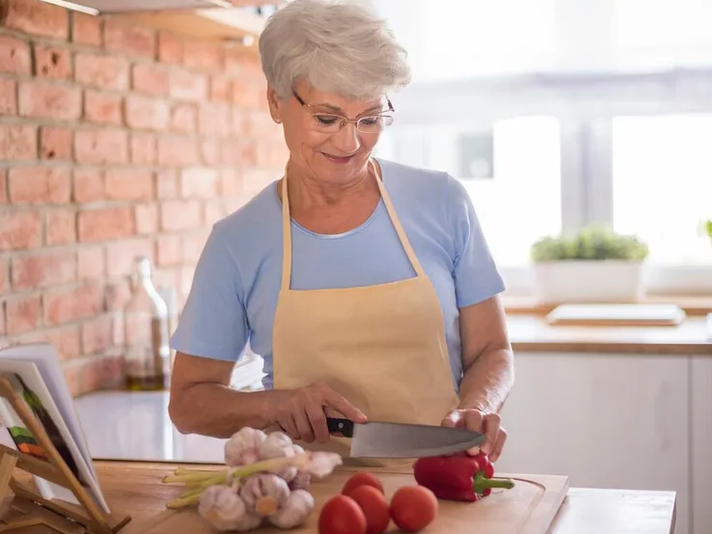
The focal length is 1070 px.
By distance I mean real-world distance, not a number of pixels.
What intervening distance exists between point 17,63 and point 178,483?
0.90 meters

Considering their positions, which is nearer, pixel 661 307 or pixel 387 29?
pixel 387 29

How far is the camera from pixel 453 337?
1.75 meters

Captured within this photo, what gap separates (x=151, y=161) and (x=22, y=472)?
0.98m

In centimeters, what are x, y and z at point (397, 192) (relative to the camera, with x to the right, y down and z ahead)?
(7, -12, 176)

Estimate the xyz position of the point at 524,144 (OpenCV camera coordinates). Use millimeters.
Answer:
(538, -393, 3418)

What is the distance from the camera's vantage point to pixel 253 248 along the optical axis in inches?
67.4

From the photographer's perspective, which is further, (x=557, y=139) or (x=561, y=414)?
(x=557, y=139)

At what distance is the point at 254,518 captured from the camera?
127 centimetres

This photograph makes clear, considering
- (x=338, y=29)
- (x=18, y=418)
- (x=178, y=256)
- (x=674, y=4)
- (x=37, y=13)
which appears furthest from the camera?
(x=674, y=4)

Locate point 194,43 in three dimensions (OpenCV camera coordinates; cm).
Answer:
(-40, -55, 265)

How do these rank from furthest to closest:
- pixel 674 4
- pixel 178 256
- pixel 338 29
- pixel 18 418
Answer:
pixel 674 4, pixel 178 256, pixel 338 29, pixel 18 418

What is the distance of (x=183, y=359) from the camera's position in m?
1.69

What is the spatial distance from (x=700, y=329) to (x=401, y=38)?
1253 mm

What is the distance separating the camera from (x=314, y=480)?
149 cm

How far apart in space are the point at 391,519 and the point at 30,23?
124cm

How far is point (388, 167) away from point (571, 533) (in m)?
0.72

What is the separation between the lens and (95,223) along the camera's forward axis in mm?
2240

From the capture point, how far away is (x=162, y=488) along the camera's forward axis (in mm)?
1543

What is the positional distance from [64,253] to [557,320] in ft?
4.63

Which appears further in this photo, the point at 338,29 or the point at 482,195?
the point at 482,195

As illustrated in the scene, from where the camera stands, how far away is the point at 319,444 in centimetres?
168

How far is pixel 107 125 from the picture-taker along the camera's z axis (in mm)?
2265
